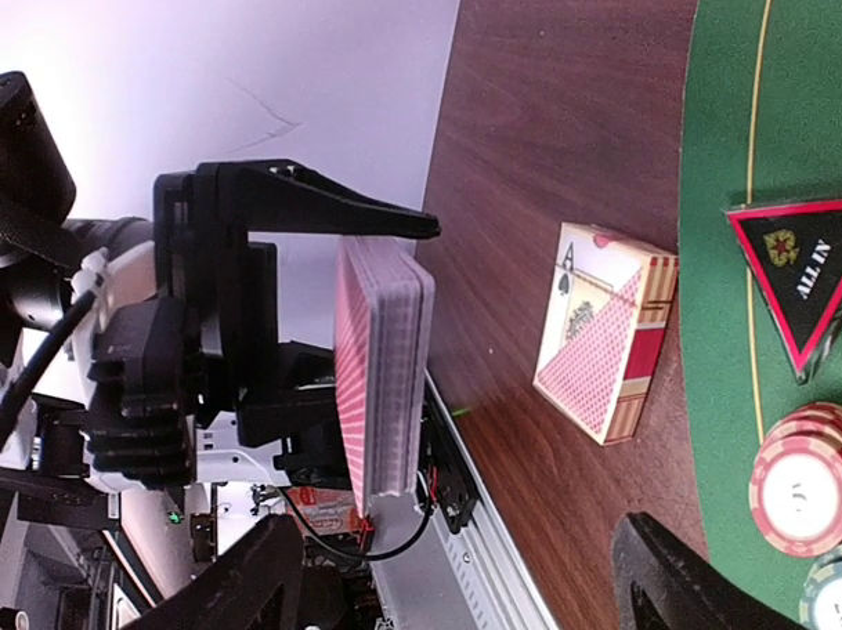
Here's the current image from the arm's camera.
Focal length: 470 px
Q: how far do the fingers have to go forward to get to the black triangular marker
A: 4.9 cm more.
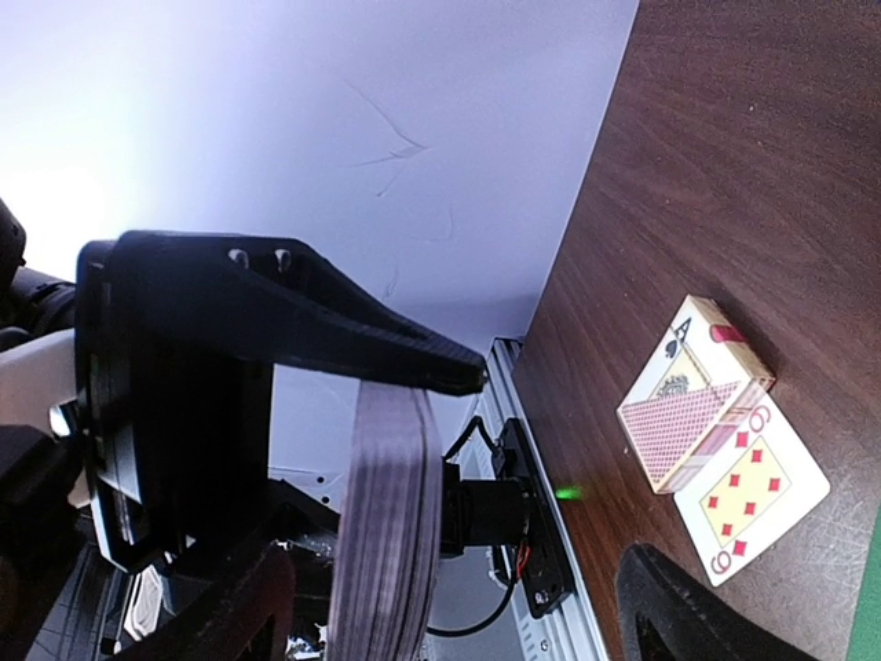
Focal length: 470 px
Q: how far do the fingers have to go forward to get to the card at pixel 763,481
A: 7.3 cm more.
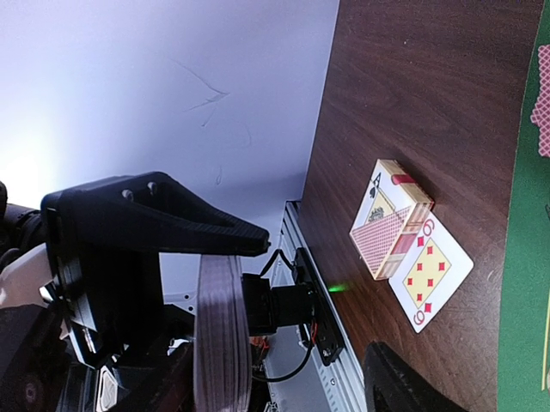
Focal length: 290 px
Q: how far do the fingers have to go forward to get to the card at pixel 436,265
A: 10.4 cm more.
